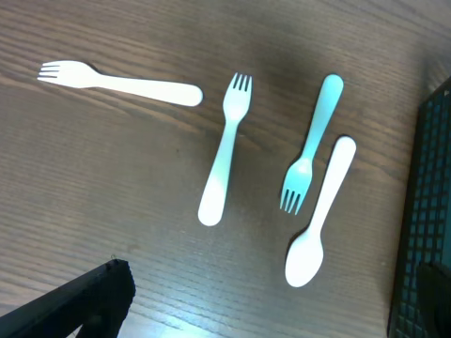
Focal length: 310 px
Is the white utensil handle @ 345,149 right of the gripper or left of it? right
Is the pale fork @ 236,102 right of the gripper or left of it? left
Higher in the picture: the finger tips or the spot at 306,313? the finger tips
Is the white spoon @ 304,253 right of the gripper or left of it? right
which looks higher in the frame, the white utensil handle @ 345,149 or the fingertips the white utensil handle @ 345,149
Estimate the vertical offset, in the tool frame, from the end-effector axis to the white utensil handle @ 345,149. 50 mm down
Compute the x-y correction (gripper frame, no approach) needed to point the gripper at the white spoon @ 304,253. 33 mm right; 130 mm down
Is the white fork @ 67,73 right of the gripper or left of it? left
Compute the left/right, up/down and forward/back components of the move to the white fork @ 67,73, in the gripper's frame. 201 mm left; 26 mm up; 238 mm forward
